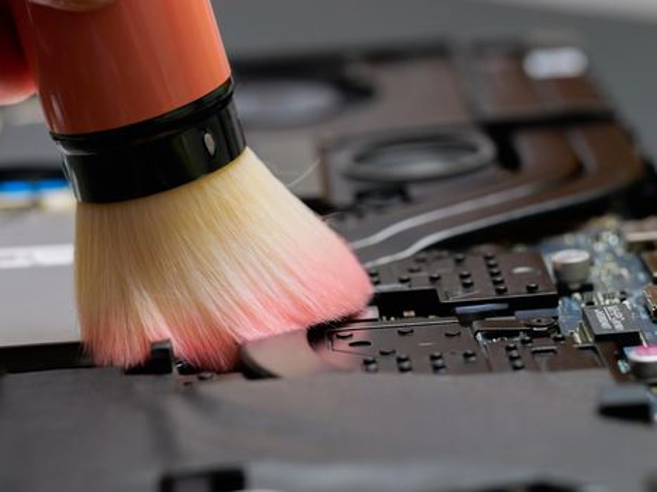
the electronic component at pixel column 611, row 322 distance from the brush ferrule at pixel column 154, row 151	72mm
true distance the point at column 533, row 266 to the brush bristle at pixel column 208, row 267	58mm
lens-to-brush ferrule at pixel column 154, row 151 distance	275mm
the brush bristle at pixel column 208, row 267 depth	281mm
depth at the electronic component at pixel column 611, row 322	287mm
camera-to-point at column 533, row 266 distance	309mm
